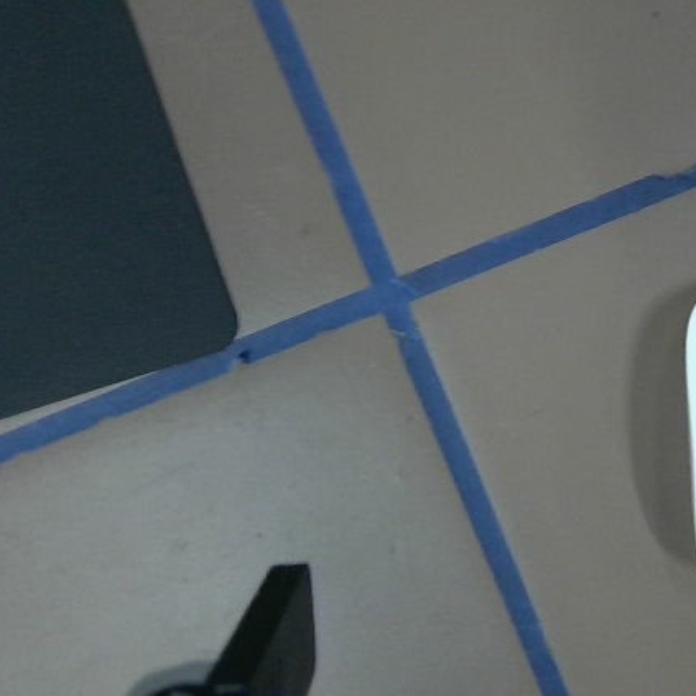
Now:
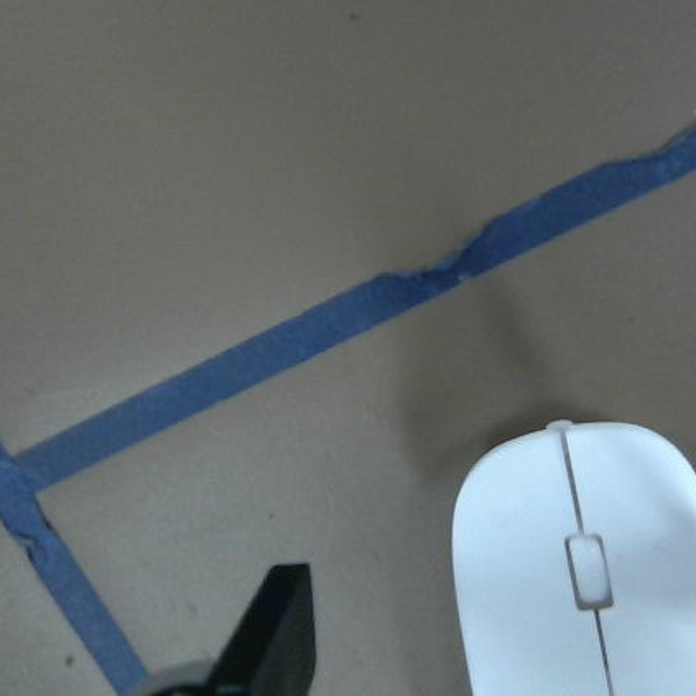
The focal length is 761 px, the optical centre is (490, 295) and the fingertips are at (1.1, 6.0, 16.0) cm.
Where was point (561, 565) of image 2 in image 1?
out of view
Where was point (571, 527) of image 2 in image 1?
out of view
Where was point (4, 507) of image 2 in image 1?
[388, 309]
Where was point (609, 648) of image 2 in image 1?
out of view
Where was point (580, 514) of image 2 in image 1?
out of view
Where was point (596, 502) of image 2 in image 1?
out of view
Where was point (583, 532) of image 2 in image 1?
out of view
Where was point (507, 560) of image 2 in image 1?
out of view
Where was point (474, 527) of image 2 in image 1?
out of view
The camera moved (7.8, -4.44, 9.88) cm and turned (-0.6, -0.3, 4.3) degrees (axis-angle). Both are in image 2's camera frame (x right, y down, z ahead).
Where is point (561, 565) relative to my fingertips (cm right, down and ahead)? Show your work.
In image 1: out of view, so can't triangulate
Depth ≈ 15.7 cm
Right of the camera = (x − centre x) × depth ÷ focal length = (561 − 490) × 15.7 ÷ 761 = 1.5 cm
Down from the camera = (y − centre y) × depth ÷ focal length = (565 − 295) × 15.7 ÷ 761 = 5.6 cm
From the fingertips = (right, down, depth) − fingertips = (1.5, 5.6, 15.7) − (1.1, 6.0, 16.0) = (0.4, -0.4, -0.3) cm
Between the fingers? yes
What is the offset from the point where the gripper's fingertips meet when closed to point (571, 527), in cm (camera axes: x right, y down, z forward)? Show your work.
In image 1: out of view, so can't triangulate
Depth ≈ 15.7 cm
Right of the camera = (x − centre x) × depth ÷ focal length = (571 − 490) × 15.7 ÷ 761 = 1.7 cm
Down from the camera = (y − centre y) × depth ÷ focal length = (527 − 295) × 15.7 ÷ 761 = 4.8 cm
From the fingertips = (right, down, depth) − fingertips = (1.7, 4.8, 15.7) − (1.1, 6.0, 16.0) = (0.6, -1.2, -0.3) cm
Between the fingers? maybe
